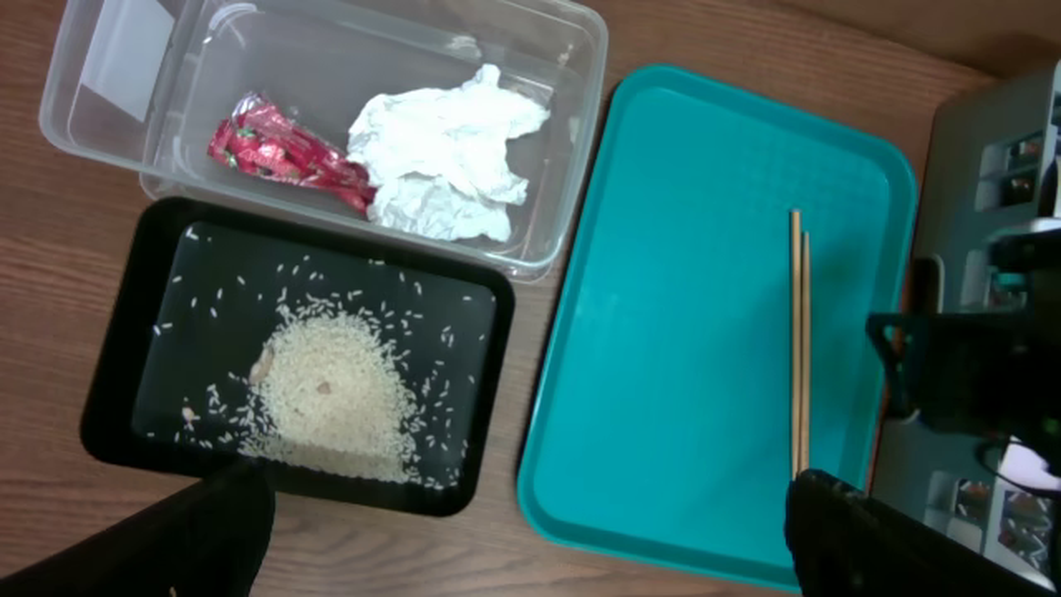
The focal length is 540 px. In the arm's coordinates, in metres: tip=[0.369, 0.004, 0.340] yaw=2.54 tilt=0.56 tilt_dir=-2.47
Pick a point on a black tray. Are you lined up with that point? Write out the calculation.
Black tray: at (159, 365)
Spot straight below the gripper: (451, 375)
Offset right in the picture ≈ -0.217 m
Offset up in the picture ≈ 0.006 m
Picture right, in the arm's axes = (cos(yaw), sin(yaw)) = (cos(2.54), sin(2.54)) = (-0.824, 0.566)
Picture up, in the arm's axes = (-sin(yaw), cos(yaw)) = (-0.566, -0.824)
Move = offset right × picture right + offset up × picture up = -0.217 × (-0.824, 0.566) + 0.006 × (-0.566, -0.824) = (0.175, -0.128) m
Goal = tip + move = (0.369, 0.004) + (0.175, -0.128) = (0.544, -0.124) m
Length of the move = √(0.175² + (-0.128)²) = 0.217 m
Lined up (within 0.02 m)? 0.217 ≥ 0.02, so no
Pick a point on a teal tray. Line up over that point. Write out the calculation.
Teal tray: at (654, 471)
Spot straight below the gripper: (451, 375)
Offset right in the picture ≈ 0.172 m
Offset up in the picture ≈ -0.082 m
Picture right, in the arm's axes = (cos(yaw), sin(yaw)) = (cos(2.54), sin(2.54)) = (-0.824, 0.566)
Picture up, in the arm's axes = (-sin(yaw), cos(yaw)) = (-0.566, -0.824)
Move = offset right × picture right + offset up × picture up = 0.172 × (-0.824, 0.566) + (-0.082) × (-0.566, -0.824) = (-0.095, 0.165) m
Goal = tip + move = (0.369, 0.004) + (-0.095, 0.165) = (0.274, 0.169) m
Length of the move = √((-0.095)² + 0.165²) = 0.190 m
Lined up before moving (within 0.02 m)? 0.190 ≥ 0.02, so no
